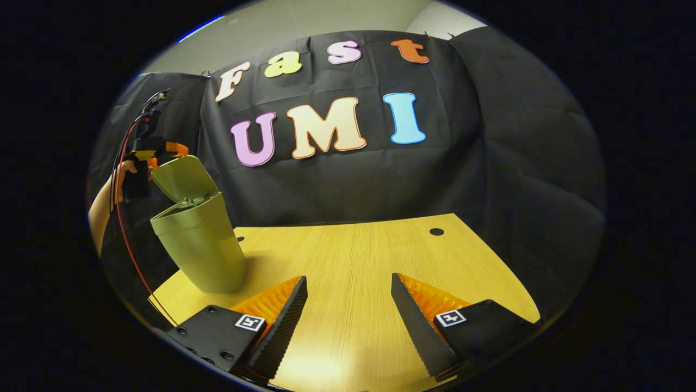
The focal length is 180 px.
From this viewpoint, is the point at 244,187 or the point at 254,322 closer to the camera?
the point at 254,322

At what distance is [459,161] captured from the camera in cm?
70.1

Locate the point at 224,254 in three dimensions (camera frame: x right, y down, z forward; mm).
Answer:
(-312, 124, 388)

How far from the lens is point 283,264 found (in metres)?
0.547

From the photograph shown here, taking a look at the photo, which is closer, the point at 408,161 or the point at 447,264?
the point at 447,264

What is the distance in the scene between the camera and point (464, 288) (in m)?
0.318

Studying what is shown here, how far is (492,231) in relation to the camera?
724mm

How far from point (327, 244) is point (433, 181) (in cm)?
57.7

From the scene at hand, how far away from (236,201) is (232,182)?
133 mm

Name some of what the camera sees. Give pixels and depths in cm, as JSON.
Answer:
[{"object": "bench", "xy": [354, 255], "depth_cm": 55.4}, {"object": "garbage bin", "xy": [198, 245], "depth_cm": 31.9}]

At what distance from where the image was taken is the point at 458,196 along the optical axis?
29.96 inches

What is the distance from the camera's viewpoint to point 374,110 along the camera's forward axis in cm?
68.4

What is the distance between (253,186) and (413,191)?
0.833 meters

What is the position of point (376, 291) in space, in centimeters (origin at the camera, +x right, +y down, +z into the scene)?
(8.3, 21.2, 38.7)

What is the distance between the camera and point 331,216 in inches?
35.23

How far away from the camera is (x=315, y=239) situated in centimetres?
69.8

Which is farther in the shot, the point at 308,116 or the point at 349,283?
the point at 308,116

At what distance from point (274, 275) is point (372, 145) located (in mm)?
702
